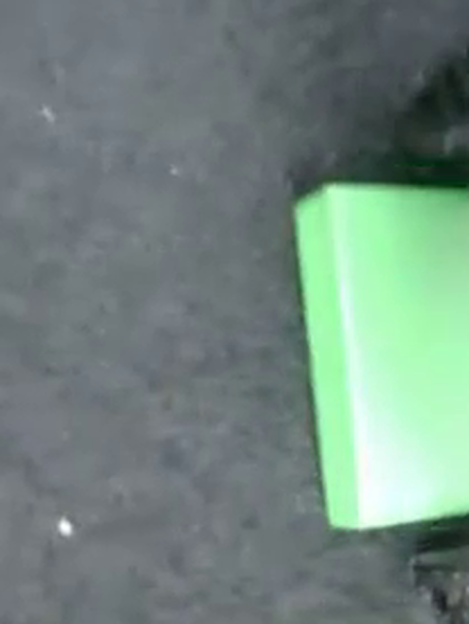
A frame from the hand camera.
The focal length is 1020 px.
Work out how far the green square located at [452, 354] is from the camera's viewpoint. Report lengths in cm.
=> 11.4 cm
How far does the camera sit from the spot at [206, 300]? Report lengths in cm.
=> 11.3 cm
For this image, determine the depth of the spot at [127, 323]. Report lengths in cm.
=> 10.9 cm
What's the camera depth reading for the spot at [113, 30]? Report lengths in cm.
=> 11.4 cm
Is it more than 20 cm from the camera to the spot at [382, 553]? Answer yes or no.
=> no
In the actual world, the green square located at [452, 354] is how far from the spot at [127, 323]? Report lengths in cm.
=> 3.6 cm
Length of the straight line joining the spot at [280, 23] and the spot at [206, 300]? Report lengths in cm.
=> 3.4 cm
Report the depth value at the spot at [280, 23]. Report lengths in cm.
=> 12.2 cm
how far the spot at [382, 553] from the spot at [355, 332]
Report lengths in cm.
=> 2.7 cm
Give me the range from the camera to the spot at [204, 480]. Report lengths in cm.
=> 10.9 cm
